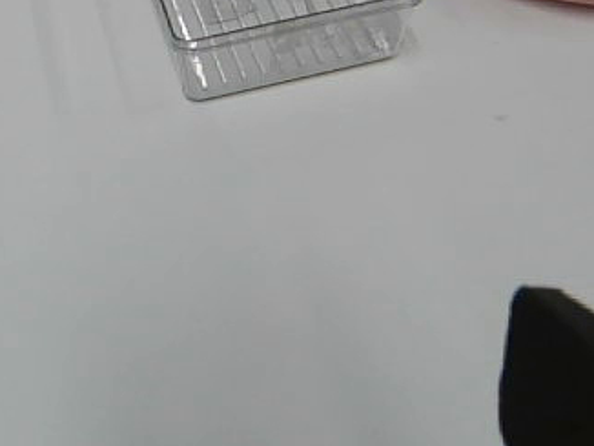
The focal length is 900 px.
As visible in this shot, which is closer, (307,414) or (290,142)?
(307,414)

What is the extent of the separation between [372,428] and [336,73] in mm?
194

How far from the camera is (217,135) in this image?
0.455m

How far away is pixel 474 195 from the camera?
44.2 cm

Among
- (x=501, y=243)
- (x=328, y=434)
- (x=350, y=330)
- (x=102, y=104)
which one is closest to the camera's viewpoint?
(x=328, y=434)

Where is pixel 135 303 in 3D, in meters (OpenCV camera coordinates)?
(-0.071, 0.035, 0.399)

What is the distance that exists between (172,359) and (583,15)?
306 mm

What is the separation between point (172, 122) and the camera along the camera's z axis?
0.458 m

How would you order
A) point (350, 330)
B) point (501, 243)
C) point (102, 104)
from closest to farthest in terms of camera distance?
point (350, 330)
point (501, 243)
point (102, 104)

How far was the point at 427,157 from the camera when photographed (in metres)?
0.453

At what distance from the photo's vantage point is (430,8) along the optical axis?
0.515 metres

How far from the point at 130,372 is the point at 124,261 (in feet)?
0.177

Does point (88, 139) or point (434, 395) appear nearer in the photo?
point (434, 395)

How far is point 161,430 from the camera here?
1.209ft

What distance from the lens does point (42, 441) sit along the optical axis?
363mm

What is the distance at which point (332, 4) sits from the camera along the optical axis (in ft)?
1.682

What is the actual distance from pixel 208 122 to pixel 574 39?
0.210 meters

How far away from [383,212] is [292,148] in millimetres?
57

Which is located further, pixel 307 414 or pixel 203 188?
pixel 203 188

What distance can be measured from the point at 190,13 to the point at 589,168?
0.747 feet

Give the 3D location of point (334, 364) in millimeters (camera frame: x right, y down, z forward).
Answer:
(15, 59, 389)

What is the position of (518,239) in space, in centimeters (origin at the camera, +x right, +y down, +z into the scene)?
(10.1, 0.7, 42.9)

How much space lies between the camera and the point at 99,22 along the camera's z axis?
0.496 metres
